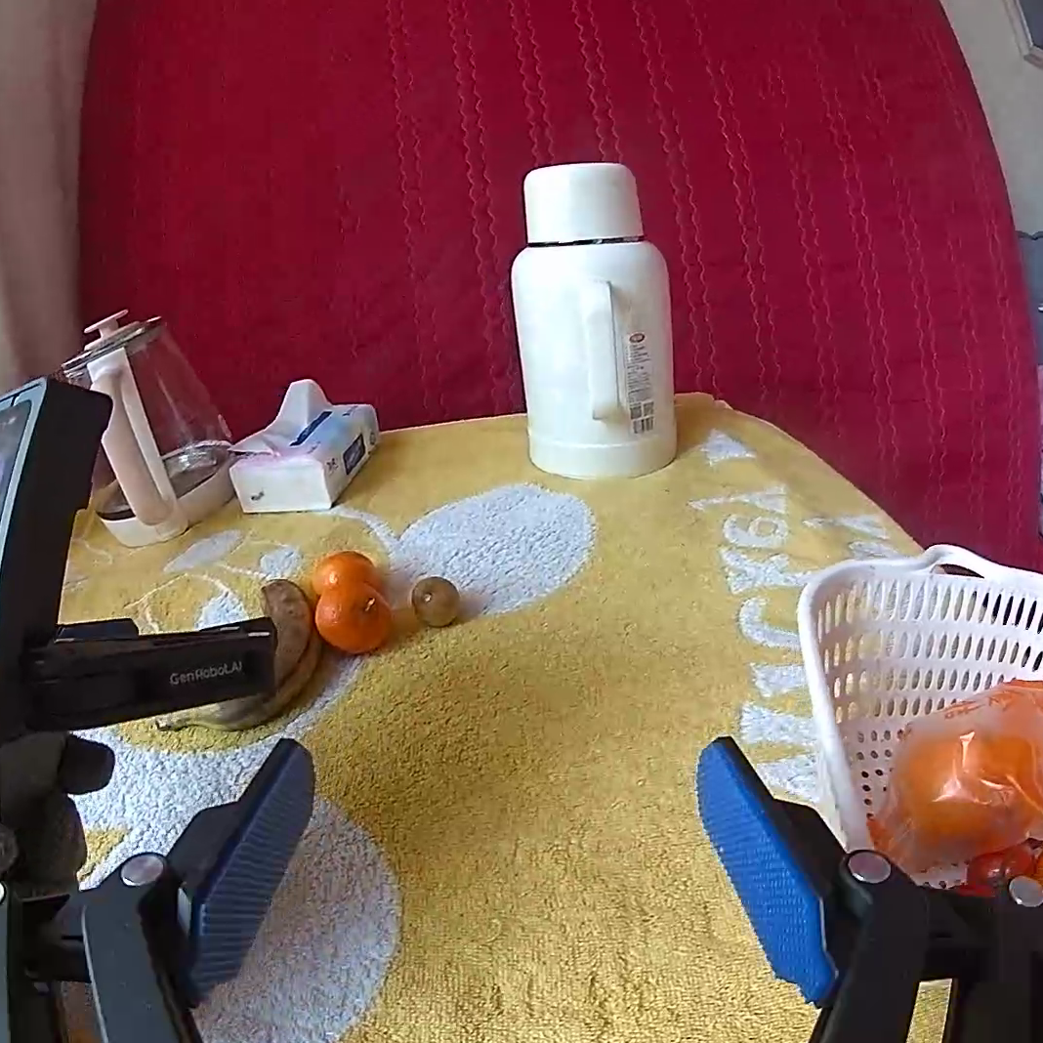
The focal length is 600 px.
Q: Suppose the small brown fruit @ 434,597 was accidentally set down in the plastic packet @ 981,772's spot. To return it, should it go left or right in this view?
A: left
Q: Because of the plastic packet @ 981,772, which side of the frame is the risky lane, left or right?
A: right
